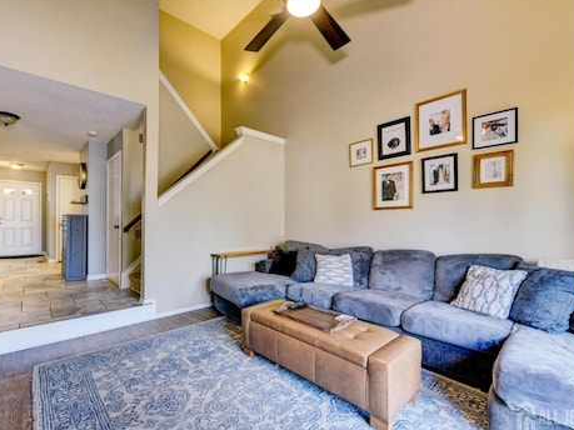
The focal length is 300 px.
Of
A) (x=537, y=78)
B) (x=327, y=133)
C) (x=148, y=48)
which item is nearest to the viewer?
(x=537, y=78)

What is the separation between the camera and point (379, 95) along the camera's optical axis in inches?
145

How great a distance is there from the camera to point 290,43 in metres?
4.70

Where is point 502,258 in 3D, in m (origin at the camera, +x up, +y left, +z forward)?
(-0.37, -1.79, 2.81)

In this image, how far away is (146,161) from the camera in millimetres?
3385

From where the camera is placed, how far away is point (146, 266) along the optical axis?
11.0 ft

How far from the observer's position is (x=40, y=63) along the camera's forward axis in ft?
8.56

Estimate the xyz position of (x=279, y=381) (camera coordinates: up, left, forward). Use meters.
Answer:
(-1.23, 0.07, 2.23)

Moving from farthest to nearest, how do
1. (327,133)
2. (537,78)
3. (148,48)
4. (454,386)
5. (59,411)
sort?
(327,133) → (148,48) → (537,78) → (454,386) → (59,411)

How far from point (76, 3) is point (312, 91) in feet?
9.74

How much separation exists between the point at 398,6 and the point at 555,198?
2495 millimetres

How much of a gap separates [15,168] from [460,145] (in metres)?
8.87

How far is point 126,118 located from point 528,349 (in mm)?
4362

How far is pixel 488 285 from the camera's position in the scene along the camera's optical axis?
2572 millimetres

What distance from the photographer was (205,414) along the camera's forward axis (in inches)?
71.6

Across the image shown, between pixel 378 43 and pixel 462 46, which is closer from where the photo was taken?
pixel 462 46

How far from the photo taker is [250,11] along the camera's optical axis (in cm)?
541

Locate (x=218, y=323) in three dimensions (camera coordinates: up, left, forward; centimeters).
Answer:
(-121, 78, 330)

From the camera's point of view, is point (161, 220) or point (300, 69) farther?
point (300, 69)

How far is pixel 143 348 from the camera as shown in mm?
2610

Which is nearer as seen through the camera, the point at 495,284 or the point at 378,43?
the point at 495,284

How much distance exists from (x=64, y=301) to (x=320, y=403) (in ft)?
10.5

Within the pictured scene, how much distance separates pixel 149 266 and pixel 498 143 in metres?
3.72
